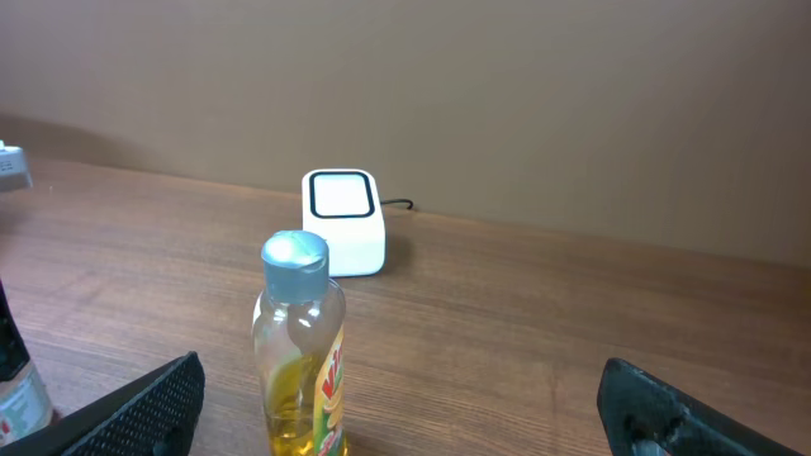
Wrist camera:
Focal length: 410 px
aim check on the bottle near column 299, row 322, tolerance 4 cm -> no
How far forward, along the gripper's axis, is the bottle near column 299, row 322 from the tips of the jaws (cm)? -> 8.6 cm
